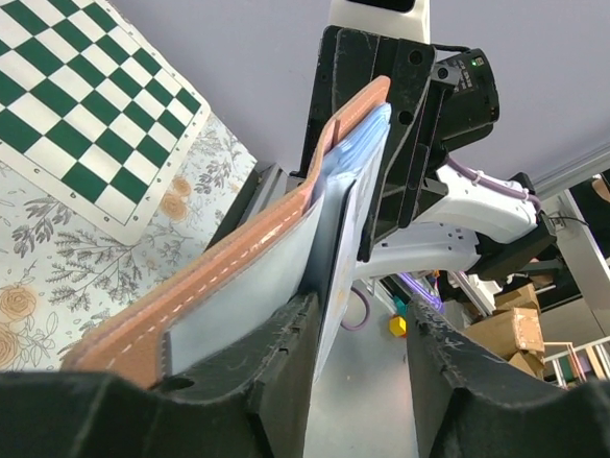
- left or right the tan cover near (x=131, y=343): Left.
